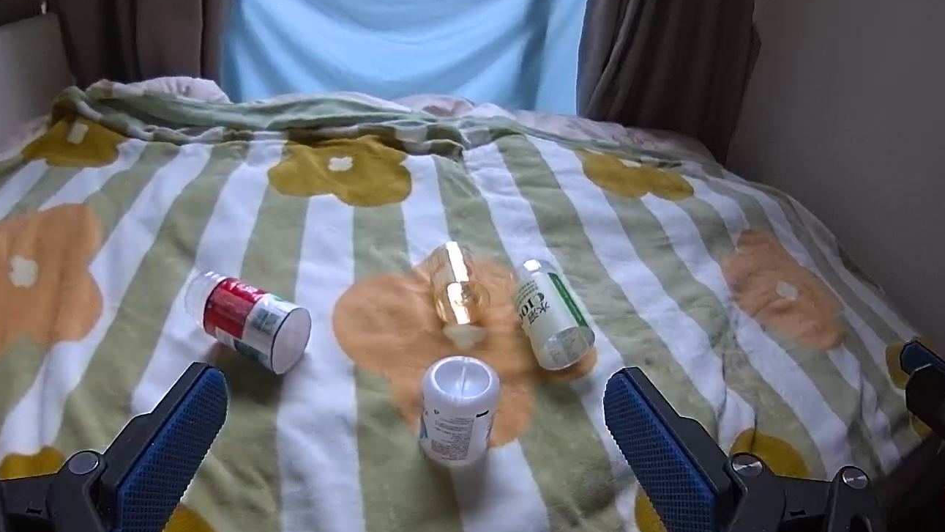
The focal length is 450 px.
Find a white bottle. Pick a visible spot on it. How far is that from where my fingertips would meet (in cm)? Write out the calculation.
Where the fingertips would meet: at (417, 359), depth: about 13.1 cm
White bottle: at (460, 388), depth: about 32.2 cm
Ahead = object depth - fingertip depth = 32.2 - 13.1 = 19.1 cm
Right of the fingertips: about 3.2 cm
Down from the fingertips: about 7.4 cm
Total distance = sqrt(ahead^2 + right^2 + down^2) = sqrt(19.1^2 + 3.2^2 + 7.4^2) = 20.7 cm
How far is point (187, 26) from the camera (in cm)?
93.6
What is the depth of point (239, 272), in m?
0.526
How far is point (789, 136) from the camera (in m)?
0.966
